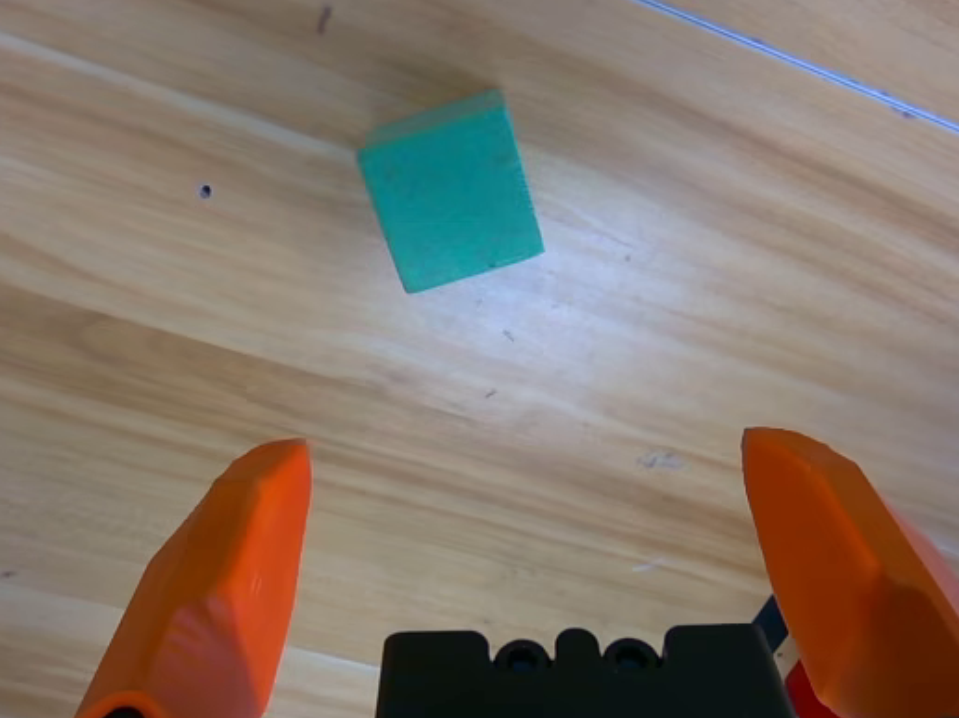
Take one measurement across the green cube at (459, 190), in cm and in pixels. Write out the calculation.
Actual size ≈ 3.9 cm
Edges: (379, 217), (523, 169)
Size in pixels = √((523 − 379)² + (217 − 169)²) = 152 px
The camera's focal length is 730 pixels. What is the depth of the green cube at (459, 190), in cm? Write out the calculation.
Distance from the camera = focal length × actual size / size in pixels = 730 × 3.9 / 152 = 18.7 cm
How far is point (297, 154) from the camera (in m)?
0.222
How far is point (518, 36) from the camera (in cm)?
20.6
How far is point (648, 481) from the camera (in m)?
0.286
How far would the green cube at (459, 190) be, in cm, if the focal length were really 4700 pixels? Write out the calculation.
Distance from the camera = focal length × actual size / size in pixels = 4700 × 3.9 / 152 = 120.6 cm
